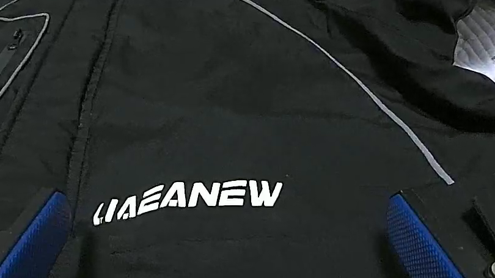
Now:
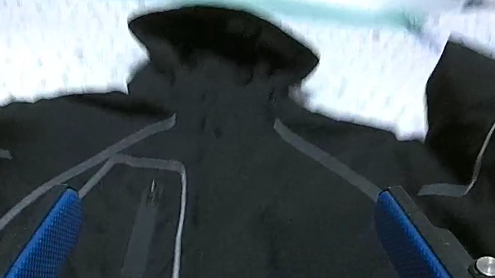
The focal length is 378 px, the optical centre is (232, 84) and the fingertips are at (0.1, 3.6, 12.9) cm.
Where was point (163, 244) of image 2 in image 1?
[5, 78]
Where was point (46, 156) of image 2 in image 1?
out of view
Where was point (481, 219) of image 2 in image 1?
[380, 10]
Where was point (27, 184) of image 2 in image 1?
out of view
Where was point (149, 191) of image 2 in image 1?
[13, 39]
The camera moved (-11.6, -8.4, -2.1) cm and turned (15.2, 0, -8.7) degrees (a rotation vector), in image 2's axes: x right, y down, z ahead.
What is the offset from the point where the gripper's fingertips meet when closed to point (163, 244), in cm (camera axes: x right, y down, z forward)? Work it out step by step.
Match in image 1: (5, 78)
Lens distortion: too large to triangulate
Estimated depth ≈ 25.3 cm
Right of the camera ≈ -5.0 cm
Down from the camera ≈ 11.6 cm
Offset = (right, down, depth) - fingertips = (-5.0, 11.6, 25.3) - (0.1, 3.6, 12.9) = (-5.1, 8.0, 12.4) cm
Would the fingertips close on that exact spot? no
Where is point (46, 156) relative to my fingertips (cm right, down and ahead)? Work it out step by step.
Match in image 1: out of view, so can't triangulate
Estimated depth ≈ 30.9 cm
Right of the camera ≈ -17.0 cm
Down from the camera ≈ 6.5 cm
Offset = (right, down, depth) - fingertips = (-17.0, 6.5, 30.9) - (0.1, 3.6, 12.9) = (-17.1, 2.9, 18.0) cm
Would the fingertips close on that exact spot? no
